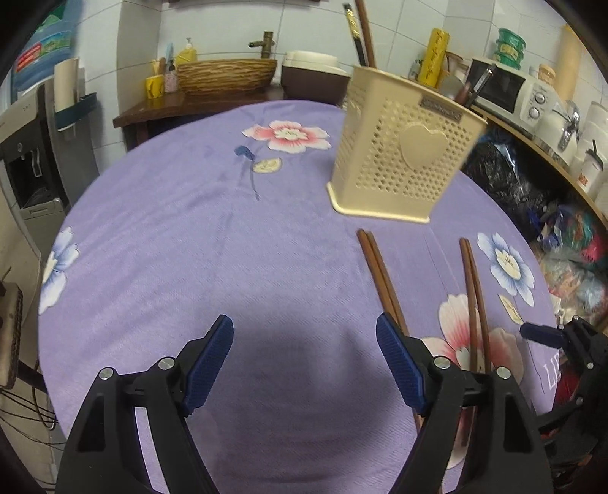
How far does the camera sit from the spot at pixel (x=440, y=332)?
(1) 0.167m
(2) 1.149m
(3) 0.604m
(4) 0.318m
1
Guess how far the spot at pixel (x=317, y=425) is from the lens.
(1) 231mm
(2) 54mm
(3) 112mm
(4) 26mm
3
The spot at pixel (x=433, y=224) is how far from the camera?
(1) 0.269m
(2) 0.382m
1
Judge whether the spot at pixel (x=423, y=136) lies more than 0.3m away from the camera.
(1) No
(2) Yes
1
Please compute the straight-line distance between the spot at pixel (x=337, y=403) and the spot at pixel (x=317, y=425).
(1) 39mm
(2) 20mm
2
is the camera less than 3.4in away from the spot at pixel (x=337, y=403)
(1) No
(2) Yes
1
